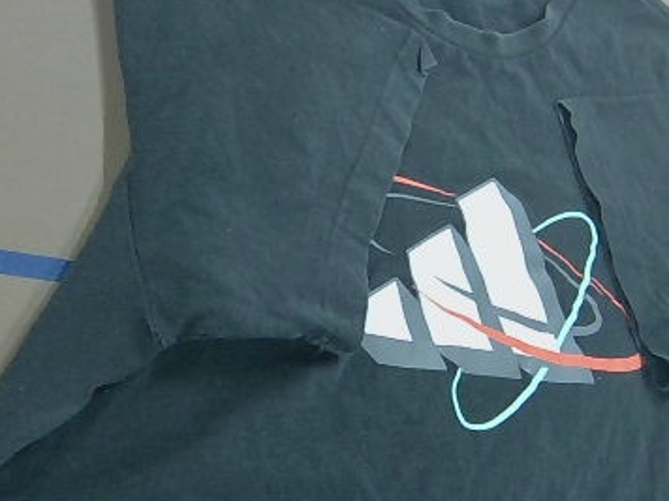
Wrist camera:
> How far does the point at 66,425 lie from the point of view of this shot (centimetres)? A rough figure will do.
34 cm.
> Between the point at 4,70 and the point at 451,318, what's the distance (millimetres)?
248 mm.
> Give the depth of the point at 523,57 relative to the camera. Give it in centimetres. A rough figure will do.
54 cm.
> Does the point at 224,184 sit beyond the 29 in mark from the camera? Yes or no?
No.
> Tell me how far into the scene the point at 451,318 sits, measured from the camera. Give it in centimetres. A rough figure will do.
46 cm.
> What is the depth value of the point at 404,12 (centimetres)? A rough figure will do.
49 cm.
